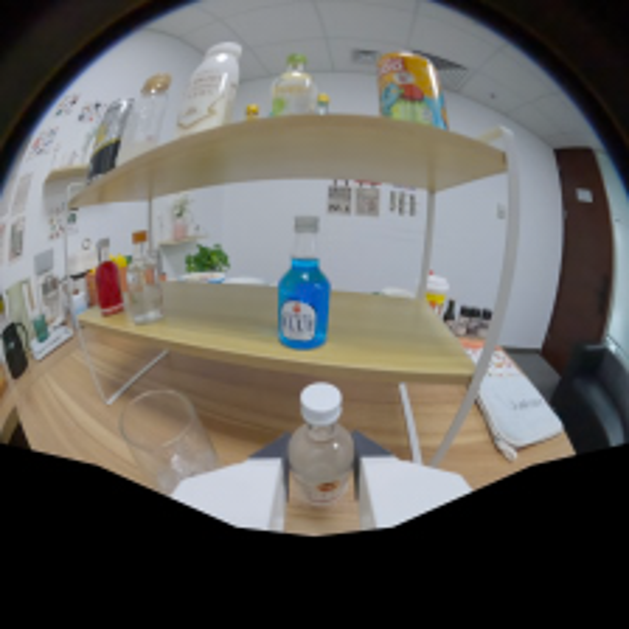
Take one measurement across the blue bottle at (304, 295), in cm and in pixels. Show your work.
Actual span ≈ 9.5 cm
Opposite edges: (304, 217), (304, 346)
Span in pixels = 346 − 217 = 129 px
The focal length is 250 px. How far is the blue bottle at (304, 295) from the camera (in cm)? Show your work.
Depth = focal length × actual span / span in pixels = 250 × 9.5 / 129 = 18.4 cm
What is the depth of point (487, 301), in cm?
185.3
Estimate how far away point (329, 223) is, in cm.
184.5
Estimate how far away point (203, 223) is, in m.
1.677
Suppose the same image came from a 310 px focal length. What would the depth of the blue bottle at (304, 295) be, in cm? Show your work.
Depth = focal length × actual span / span in pixels = 310 × 9.5 / 129 = 22.8 cm
